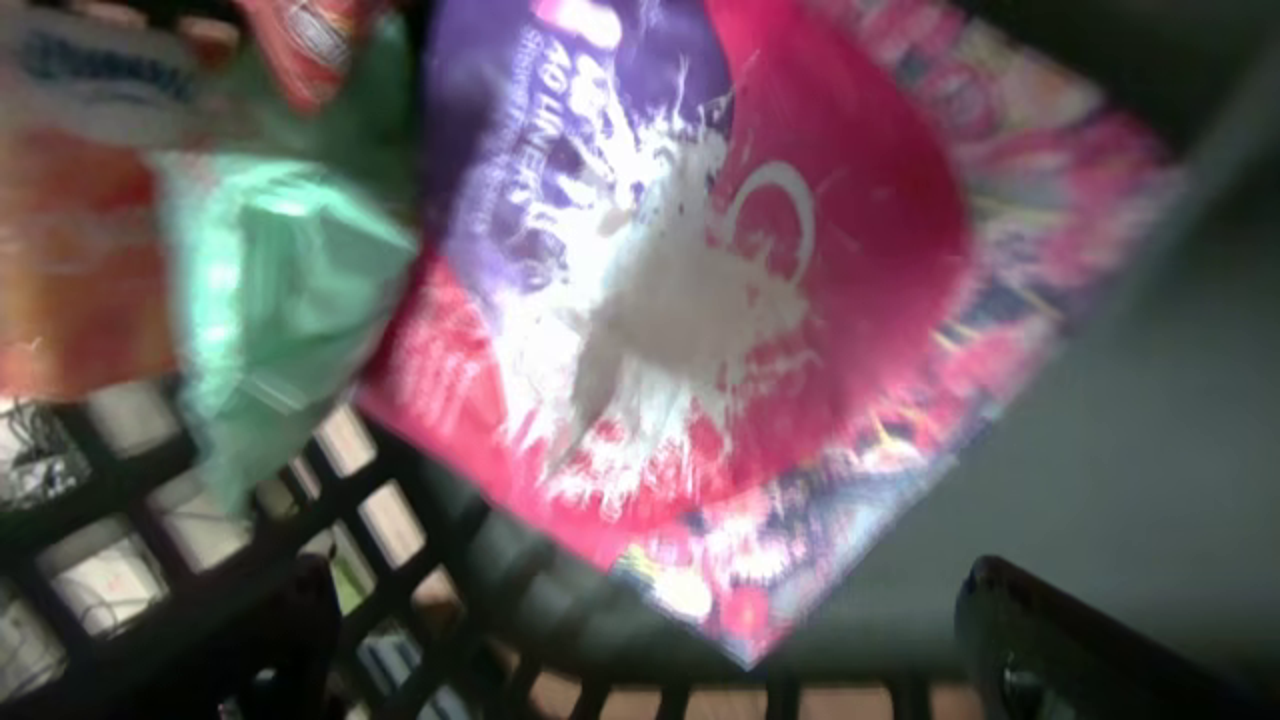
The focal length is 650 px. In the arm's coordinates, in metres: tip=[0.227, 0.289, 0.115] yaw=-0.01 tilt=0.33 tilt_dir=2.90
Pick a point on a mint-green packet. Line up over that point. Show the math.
Mint-green packet: at (291, 239)
Going straight down, the gripper lands at: (750, 366)
Gap right in the picture: about -0.081 m
Gap up in the picture: about 0.042 m
Picture right, in the arm's axes = (cos(yaw), sin(yaw)) = (cos(-0.01), sin(-0.01)) = (1.000, -0.010)
Picture up, in the arm's axes = (-sin(yaw), cos(yaw)) = (0.010, 1.000)
Move = gap right * picture right + gap up * picture up = -0.081 * (1.000, -0.010) + 0.042 * (0.010, 1.000) = (-0.081, 0.043) m
New position = tip + move = (0.227, 0.289) + (-0.081, 0.043) = (0.146, 0.332) m
Length of the move = sqrt((-0.081)^2 + 0.043^2) = 0.092 m
Lined up before moving (within 0.02 m)? 0.092 >= 0.02, so no
